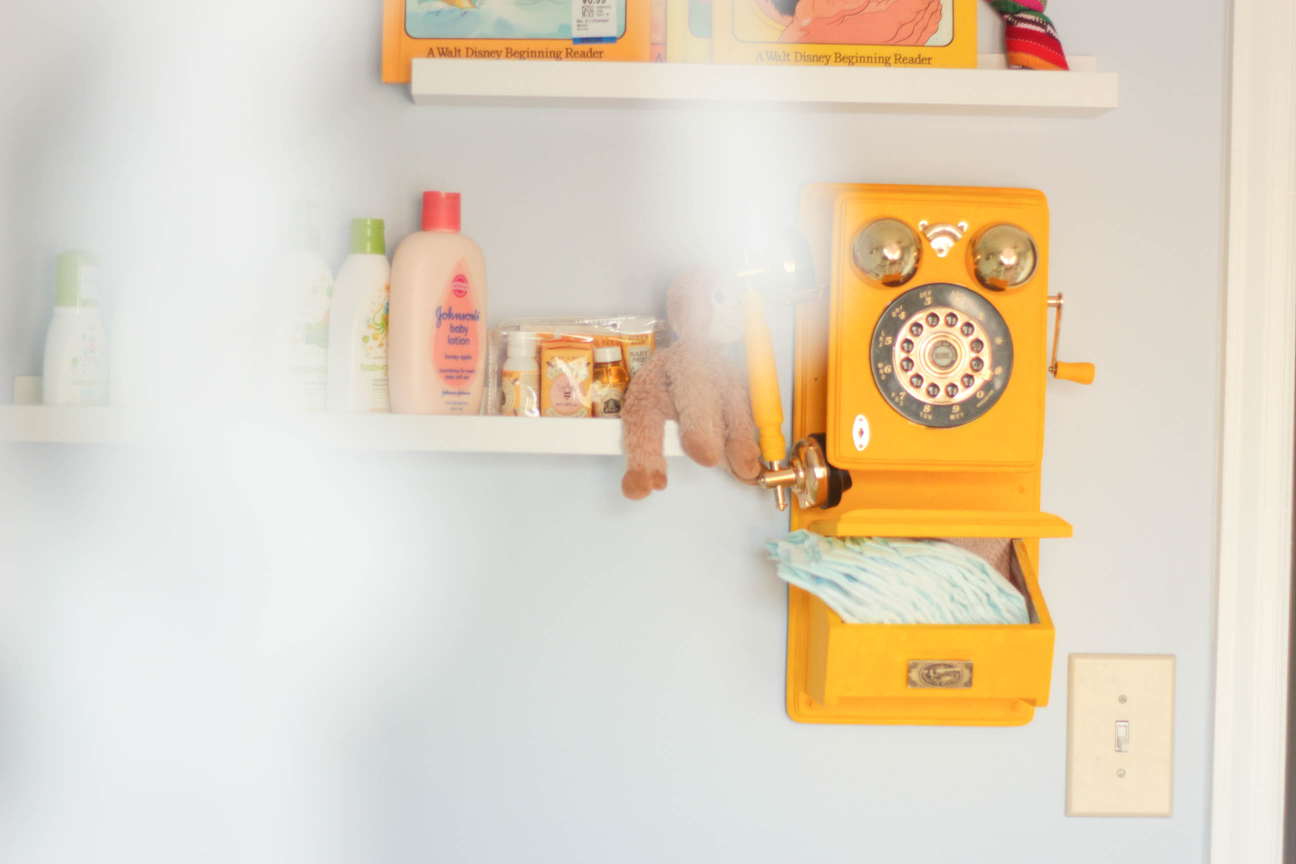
- Looking at the picture, what's the actual width of the tan plush stuffed animal?
- About 3.3 in
- I need the width of the johnson's baby lotion bottle at [437, 316].
- About 2.6 in
- Determine the physical width of the ivory switch plate.
- About 3.2 in
- How much length does the burt's bees baby package at [568, 364] have?
- About 5.2 in
